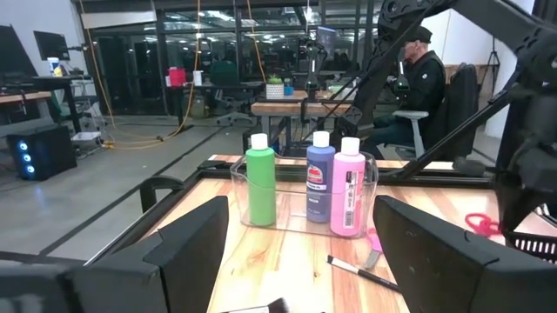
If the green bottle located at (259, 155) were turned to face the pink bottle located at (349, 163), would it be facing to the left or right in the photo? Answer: right
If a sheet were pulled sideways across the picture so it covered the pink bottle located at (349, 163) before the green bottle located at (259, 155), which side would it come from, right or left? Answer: right
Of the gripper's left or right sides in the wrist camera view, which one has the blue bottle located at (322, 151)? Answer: right
